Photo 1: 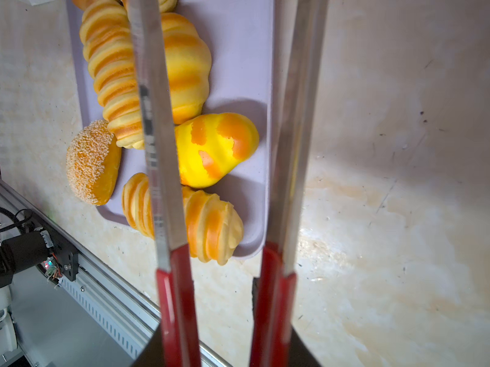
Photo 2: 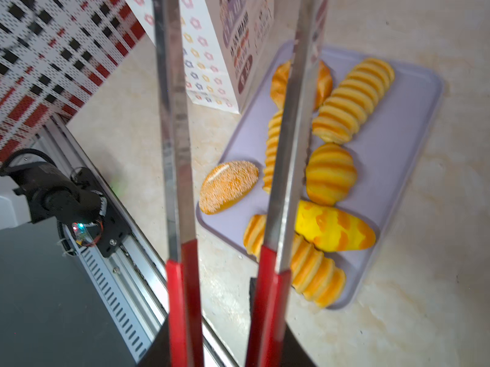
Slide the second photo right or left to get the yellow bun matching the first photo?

Left

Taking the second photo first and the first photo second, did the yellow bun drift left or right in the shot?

Left

